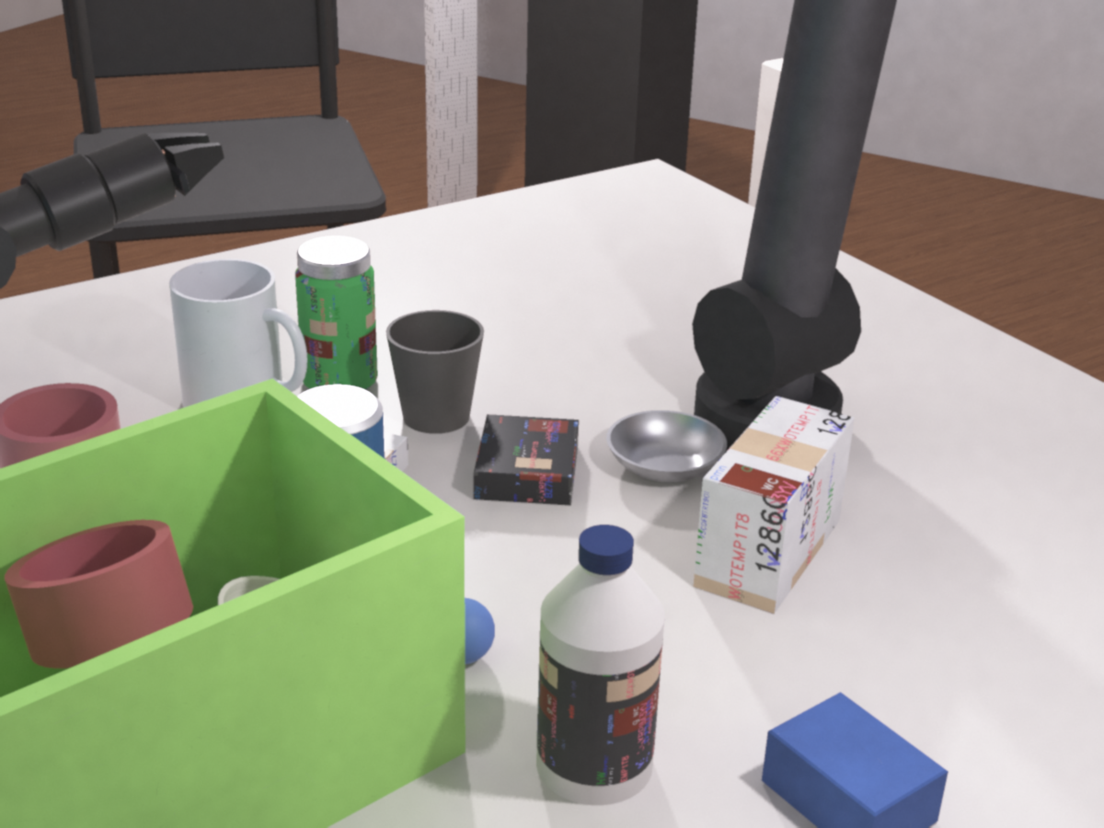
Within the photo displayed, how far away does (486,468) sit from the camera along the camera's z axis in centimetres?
112.7

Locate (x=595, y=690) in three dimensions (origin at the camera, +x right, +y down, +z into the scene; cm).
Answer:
(2.4, 15.2, 81.6)

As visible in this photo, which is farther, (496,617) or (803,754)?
(496,617)

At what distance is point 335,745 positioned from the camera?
0.81 meters

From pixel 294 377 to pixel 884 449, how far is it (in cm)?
48.5

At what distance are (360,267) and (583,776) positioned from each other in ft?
1.72

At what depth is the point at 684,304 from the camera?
4.754 ft

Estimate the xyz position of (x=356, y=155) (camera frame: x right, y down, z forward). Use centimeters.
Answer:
(-30.5, -40.4, 231.7)

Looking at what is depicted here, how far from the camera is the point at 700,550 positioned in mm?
1028

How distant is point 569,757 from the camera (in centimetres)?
84.6

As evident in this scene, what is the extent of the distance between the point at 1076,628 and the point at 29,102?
352.4 cm

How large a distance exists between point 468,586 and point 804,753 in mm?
291

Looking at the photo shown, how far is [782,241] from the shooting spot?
112.5 cm

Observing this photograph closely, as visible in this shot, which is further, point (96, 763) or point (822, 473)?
point (822, 473)

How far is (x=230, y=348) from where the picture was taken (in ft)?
3.91

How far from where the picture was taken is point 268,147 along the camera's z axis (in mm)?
2336

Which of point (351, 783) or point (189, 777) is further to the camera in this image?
point (351, 783)

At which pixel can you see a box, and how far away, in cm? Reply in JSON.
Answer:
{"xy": [772, 503], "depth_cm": 98.1}
